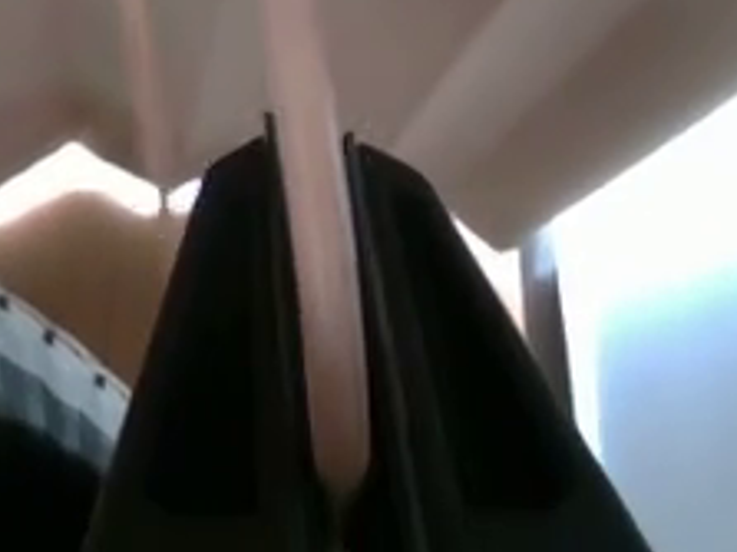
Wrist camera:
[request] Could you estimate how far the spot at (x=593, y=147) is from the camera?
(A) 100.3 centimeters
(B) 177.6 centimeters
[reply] A
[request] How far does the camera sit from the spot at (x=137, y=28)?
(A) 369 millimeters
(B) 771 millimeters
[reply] B
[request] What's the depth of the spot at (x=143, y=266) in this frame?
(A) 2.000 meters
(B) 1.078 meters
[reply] B
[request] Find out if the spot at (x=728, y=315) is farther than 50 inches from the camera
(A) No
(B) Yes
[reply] A
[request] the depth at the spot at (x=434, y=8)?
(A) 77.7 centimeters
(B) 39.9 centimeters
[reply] A
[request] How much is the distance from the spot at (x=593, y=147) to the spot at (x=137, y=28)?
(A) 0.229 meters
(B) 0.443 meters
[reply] B
